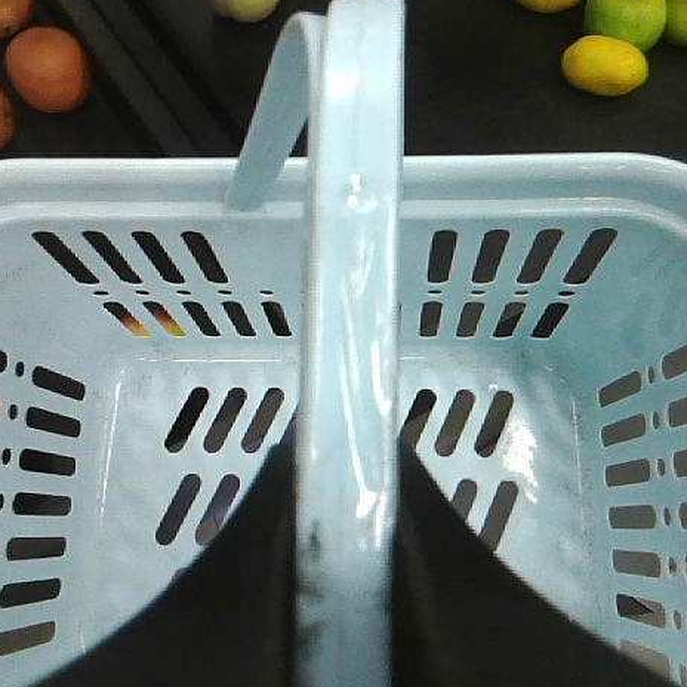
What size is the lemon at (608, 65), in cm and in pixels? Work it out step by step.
True size ≈ 8.0 cm
Opposite edges: (561, 65), (647, 65)
Size in the image = 647 − 561 = 86 px
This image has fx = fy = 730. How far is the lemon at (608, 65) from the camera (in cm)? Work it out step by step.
Distance = focal length × true size ÷ size in the image = 730 × 8.0 ÷ 86 = 67.9 cm
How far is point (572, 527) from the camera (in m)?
0.31
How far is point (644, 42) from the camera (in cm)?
74.1
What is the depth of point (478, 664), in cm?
6.1
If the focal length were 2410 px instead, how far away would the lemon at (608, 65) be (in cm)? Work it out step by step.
Distance = focal length × true size ÷ size in the image = 2410 × 8.0 ÷ 86 = 224.2 cm
